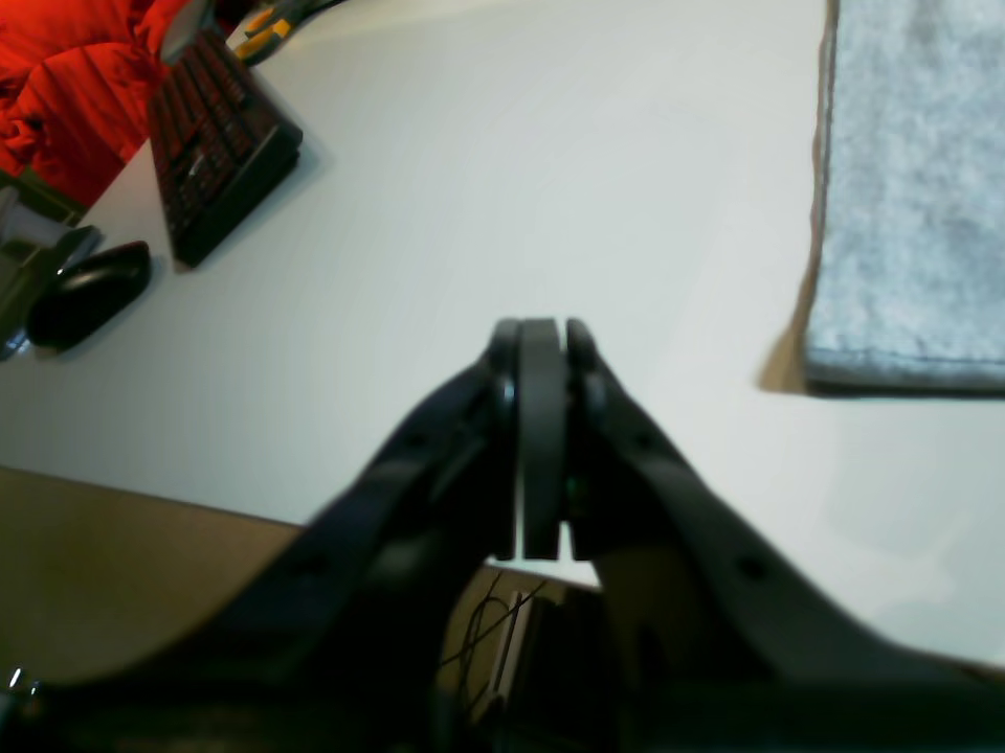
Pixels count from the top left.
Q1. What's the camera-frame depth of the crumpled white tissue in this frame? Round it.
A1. not in the image

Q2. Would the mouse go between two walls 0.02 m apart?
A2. no

